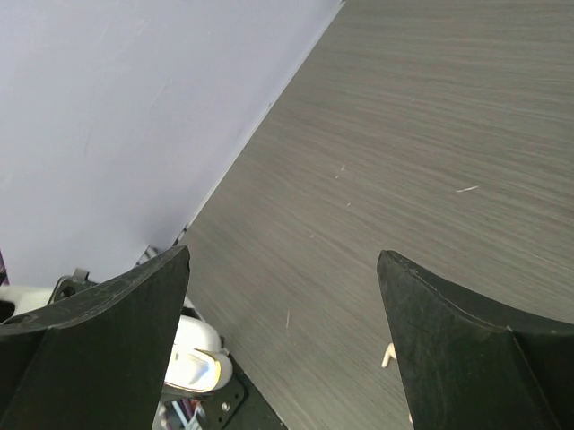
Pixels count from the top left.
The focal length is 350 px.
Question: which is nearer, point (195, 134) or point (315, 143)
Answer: point (315, 143)

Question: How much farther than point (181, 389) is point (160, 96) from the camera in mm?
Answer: 432 mm

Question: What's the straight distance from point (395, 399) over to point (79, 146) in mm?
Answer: 611 mm

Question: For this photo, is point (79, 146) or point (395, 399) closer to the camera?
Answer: point (395, 399)

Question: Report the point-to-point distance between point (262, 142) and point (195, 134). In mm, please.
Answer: 146 mm

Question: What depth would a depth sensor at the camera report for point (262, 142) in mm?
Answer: 684 mm

